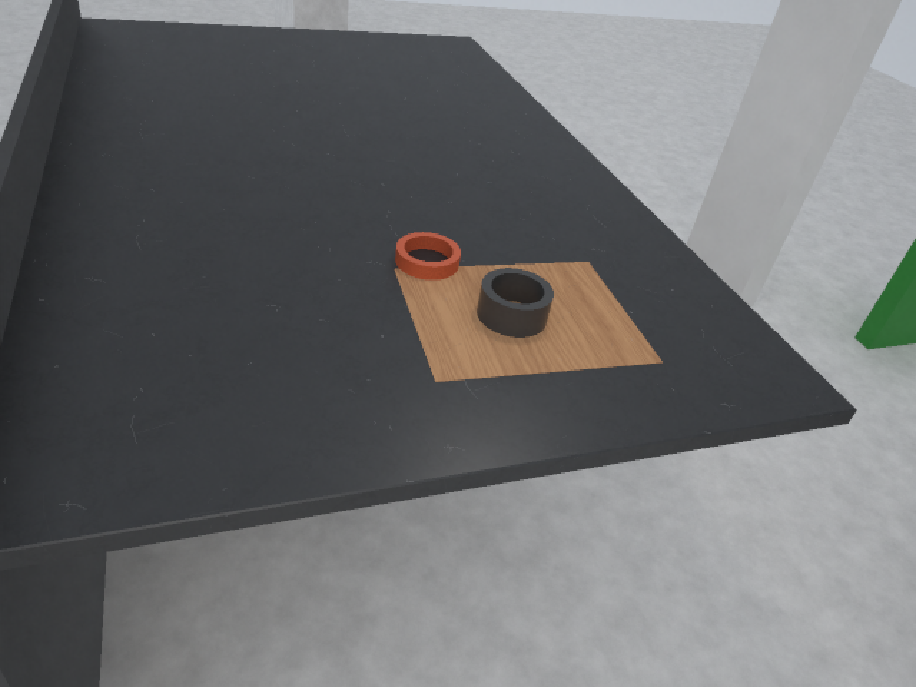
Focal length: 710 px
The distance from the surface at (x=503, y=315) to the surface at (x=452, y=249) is 184 mm.
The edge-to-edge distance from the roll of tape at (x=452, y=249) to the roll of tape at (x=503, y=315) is 72 mm.
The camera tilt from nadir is 52°.
